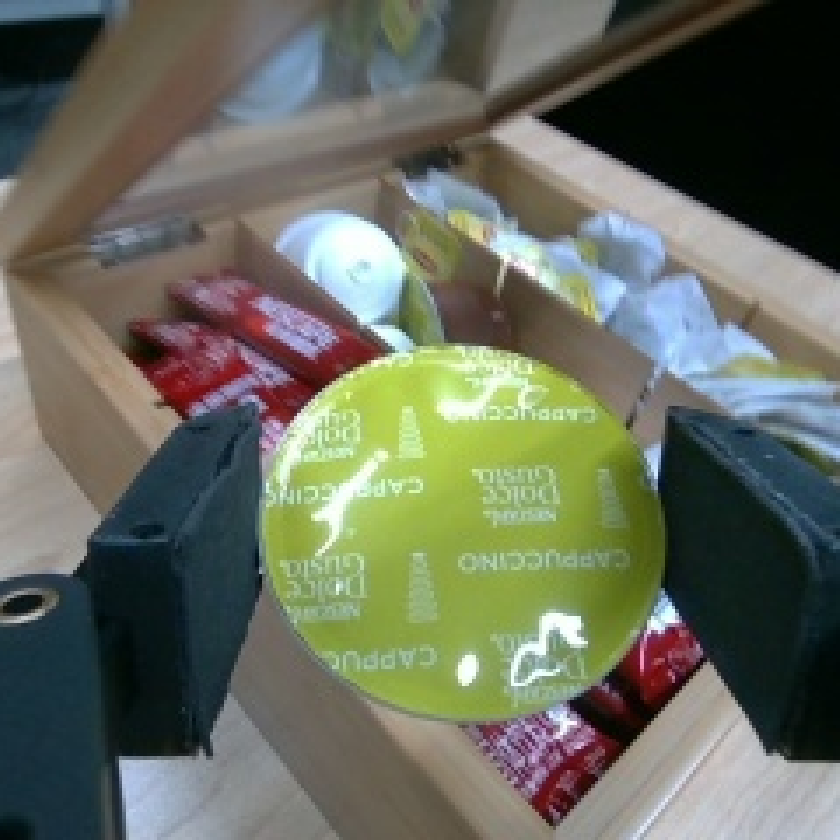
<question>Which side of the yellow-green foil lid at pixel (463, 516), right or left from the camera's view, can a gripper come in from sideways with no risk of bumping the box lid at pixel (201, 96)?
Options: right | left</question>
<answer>right</answer>
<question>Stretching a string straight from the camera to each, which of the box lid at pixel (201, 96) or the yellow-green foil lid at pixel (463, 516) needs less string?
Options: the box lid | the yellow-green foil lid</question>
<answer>the yellow-green foil lid</answer>
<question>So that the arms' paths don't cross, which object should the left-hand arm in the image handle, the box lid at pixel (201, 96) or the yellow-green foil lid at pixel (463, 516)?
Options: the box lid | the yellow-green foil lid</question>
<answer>the box lid</answer>
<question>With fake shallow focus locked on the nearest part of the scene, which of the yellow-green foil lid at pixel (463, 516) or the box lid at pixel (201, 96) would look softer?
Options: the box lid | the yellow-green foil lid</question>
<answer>the box lid</answer>
